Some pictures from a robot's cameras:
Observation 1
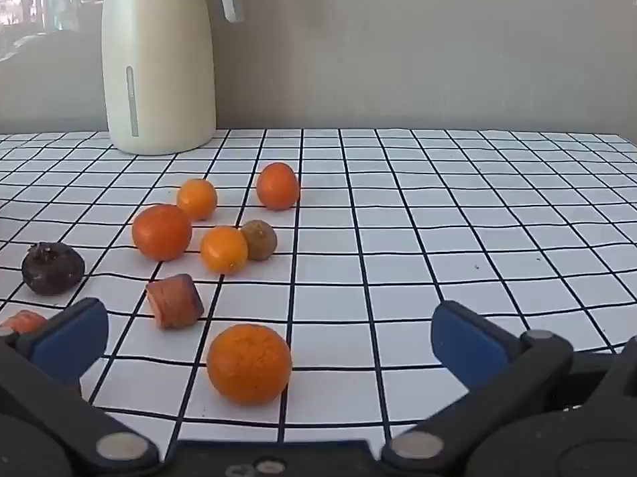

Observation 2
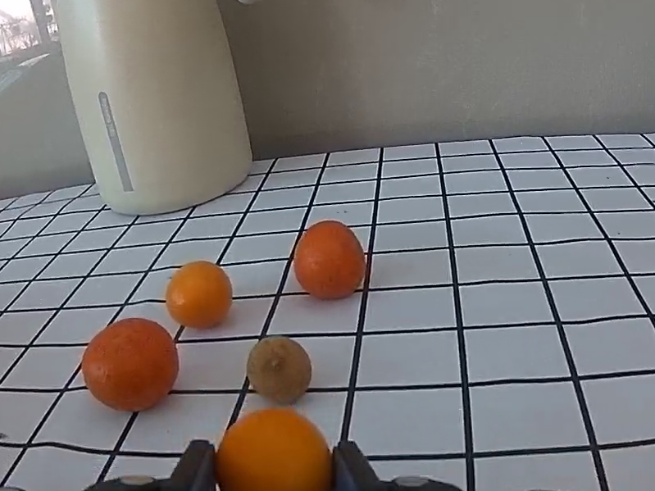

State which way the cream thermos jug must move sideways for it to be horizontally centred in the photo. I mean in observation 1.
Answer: Right.
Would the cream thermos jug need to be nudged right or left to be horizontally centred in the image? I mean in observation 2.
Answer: Right.
